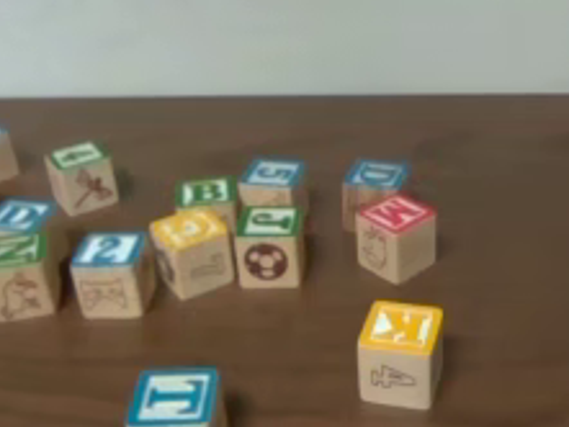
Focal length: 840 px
Q: At what distance from the camera does the spot at pixel (567, 366) appear (millimeters)? Answer in a sentence.
A: It's roughly 347 mm from the lens.
Q: Tell me how far into the scene the spot at pixel (526, 168) sits, measured from the camera. Use millimeters. Tell me briefly.
A: Close to 500 mm.
Q: How far are the spot at pixel (423, 253) and the spot at pixel (418, 266) from each other (millimeters)? Tell me briefly.
A: Estimated: 7 mm.
Q: Please compute the straight-line distance between the spot at pixel (462, 81) and the spot at pixel (266, 417). Use millimeters. Answer in a sentence.
A: My estimate is 335 mm.
Q: Tell me how far into the scene the spot at pixel (266, 417) sits, measured from the camera. Use millimeters. Tell me briefly.
A: 342 mm.
